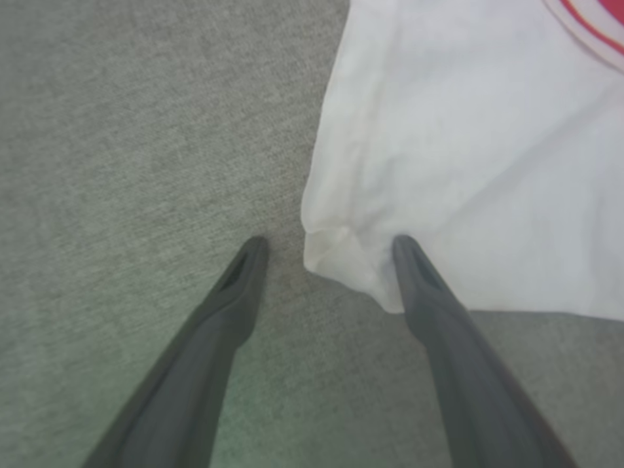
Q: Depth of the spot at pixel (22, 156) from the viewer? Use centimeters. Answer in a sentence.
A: I'd say 10.7 cm.
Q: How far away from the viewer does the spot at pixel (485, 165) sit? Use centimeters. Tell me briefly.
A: Roughly 10.0 cm.
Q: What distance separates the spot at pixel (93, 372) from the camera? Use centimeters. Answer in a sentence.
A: I'd say 10.1 cm.
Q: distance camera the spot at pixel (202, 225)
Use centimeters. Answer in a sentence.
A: I'd say 10.2 cm.
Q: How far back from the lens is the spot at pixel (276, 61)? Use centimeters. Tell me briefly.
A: Maybe 10.6 cm.
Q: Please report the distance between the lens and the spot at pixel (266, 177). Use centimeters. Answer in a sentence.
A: It's 10.3 cm away.
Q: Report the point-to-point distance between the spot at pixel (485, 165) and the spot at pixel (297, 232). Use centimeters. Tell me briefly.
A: Around 6.6 cm.
